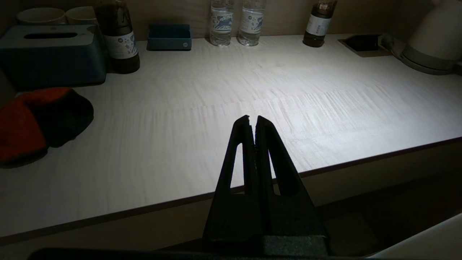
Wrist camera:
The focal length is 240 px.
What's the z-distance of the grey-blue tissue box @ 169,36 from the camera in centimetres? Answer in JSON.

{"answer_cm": 64.4}

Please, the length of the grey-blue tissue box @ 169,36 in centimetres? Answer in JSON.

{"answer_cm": 11.5}

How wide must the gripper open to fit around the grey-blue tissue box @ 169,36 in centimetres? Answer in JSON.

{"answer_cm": 7.3}

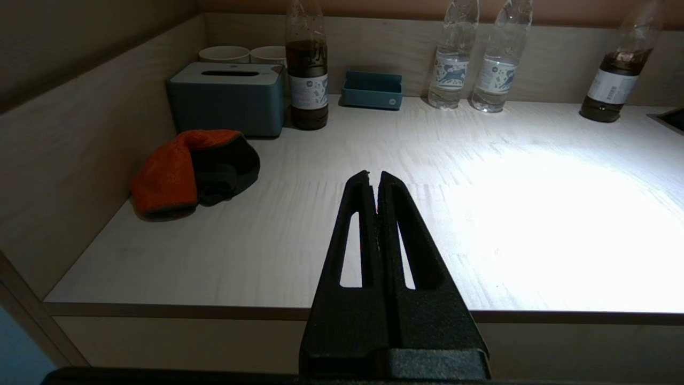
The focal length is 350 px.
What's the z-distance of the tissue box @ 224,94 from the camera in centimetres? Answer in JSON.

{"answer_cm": 50.3}

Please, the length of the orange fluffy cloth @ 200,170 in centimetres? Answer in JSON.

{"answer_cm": 15.4}

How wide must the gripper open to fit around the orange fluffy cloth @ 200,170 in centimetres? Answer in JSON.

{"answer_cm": 8.7}

